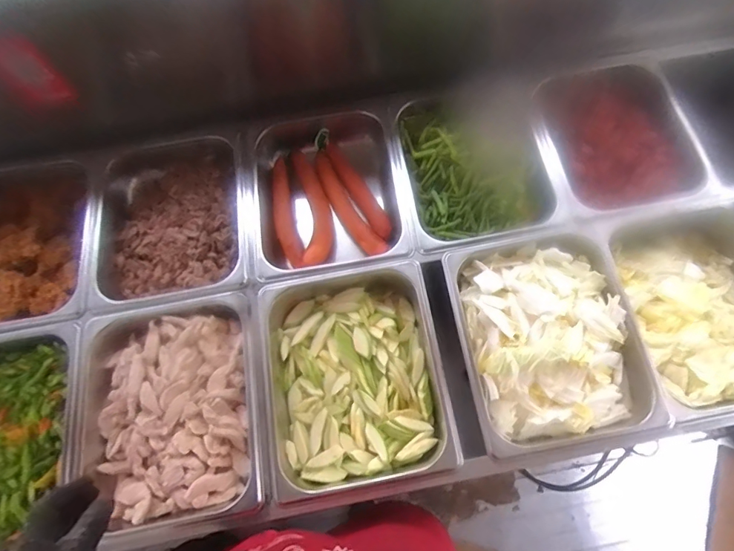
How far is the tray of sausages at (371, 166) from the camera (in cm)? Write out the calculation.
Edges: (332, 113), (332, 270)
Physical span ≈ 29.0 cm
Span in pixels = 270 - 113 = 157 px
Focal length ≈ 440 px
Depth = focal length · physical span / span in pixels = 440 · 29.0 / 157 = 81.3 cm
